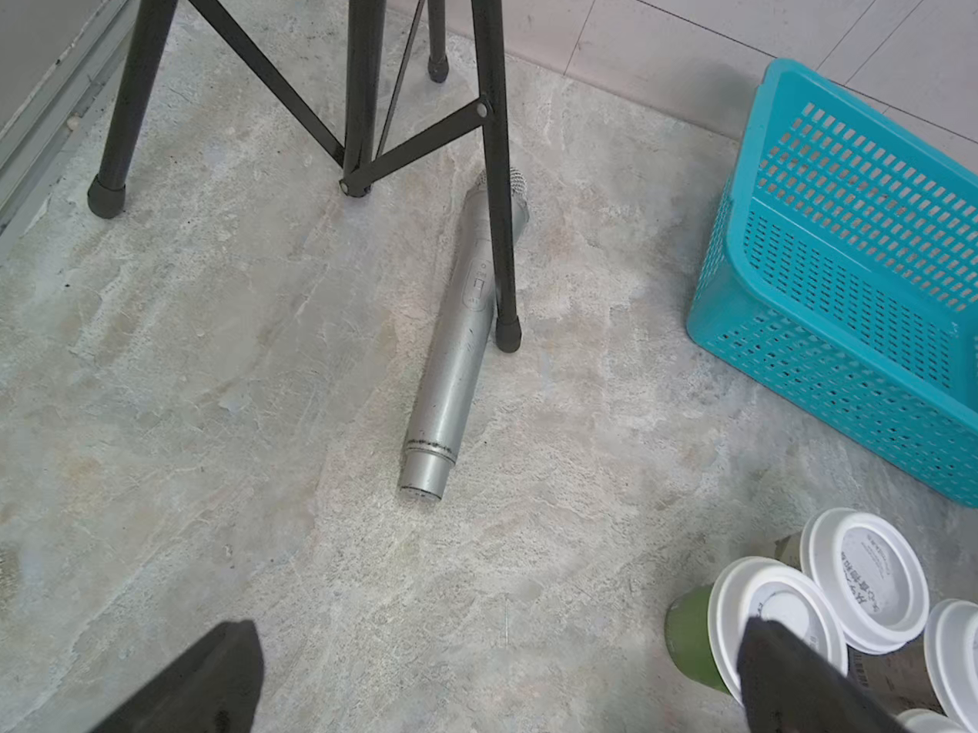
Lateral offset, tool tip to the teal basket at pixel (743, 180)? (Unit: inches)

right: 6.3 in

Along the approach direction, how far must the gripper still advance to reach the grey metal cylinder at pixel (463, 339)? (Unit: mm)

226 mm

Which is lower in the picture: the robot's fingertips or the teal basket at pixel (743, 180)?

the robot's fingertips

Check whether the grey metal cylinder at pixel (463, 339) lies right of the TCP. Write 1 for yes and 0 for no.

0

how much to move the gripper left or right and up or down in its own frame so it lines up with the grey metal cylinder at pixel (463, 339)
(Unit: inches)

left: 1.0 in, then down: 2.3 in

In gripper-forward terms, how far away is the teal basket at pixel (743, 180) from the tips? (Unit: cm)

29.2 cm

